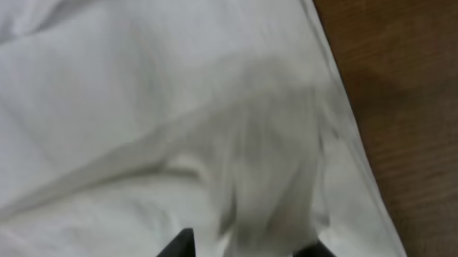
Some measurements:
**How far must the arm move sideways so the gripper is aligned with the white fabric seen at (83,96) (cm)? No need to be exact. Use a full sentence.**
The sideways correction needed to align the end effector with the white fabric seen at (83,96) is 8 centimeters left.

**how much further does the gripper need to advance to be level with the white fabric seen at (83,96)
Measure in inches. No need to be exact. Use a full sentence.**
Counting only the direction the gripper points, the white fabric seen at (83,96) is ahead of the jaw tips by 3 inches.

